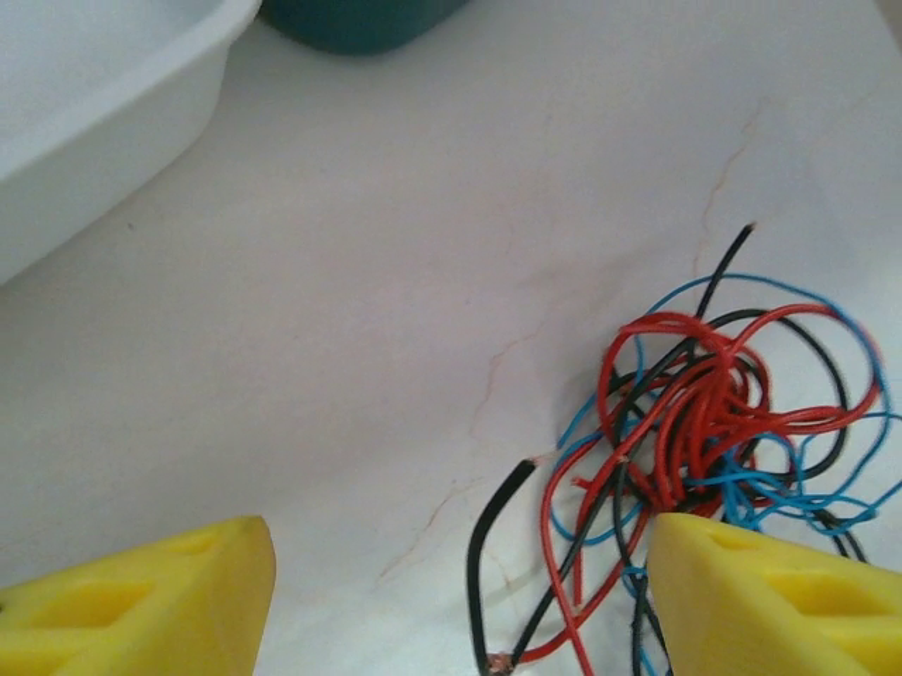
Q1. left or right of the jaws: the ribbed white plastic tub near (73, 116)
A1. left

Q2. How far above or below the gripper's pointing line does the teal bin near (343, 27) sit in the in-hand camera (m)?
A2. 0.086 meters up

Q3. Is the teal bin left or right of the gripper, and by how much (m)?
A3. 0.040 meters left

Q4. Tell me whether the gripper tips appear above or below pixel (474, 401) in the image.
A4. below

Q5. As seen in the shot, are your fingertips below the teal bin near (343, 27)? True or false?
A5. true

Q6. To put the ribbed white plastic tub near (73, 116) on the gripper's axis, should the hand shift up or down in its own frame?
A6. up

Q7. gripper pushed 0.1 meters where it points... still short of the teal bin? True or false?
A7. true

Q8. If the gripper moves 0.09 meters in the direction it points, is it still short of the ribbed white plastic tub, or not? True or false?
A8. false

